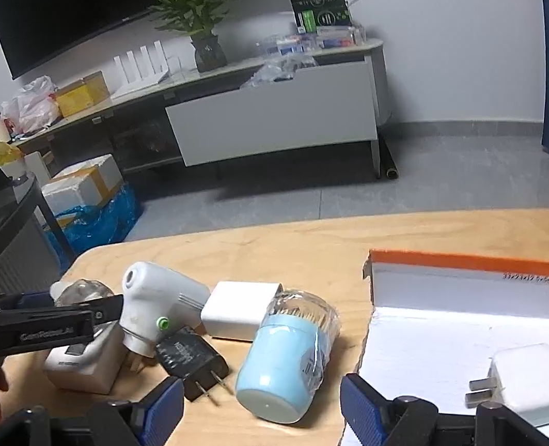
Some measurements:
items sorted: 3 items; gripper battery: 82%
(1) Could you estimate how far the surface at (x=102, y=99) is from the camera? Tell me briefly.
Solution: The depth is 1.61 m.
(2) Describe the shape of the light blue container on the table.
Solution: The light blue container is roughly cylindrical with rounded edges.
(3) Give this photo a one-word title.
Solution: Tabletop
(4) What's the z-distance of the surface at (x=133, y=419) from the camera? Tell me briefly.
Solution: I'd estimate 0.08 m.
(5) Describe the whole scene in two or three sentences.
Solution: A light wooden table holds several small items, including a black plug with metal prongs, some white devices and a light blue container with a clear top. To the right is an open white box with an orange edge and a white plug inside. Behind the table, a long low stand with a potted plant on it runs along the wall of a room with a grey floor.
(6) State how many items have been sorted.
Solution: 3 items have been sorted.
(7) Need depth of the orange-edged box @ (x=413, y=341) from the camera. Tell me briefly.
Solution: It's about 0.23 m away.
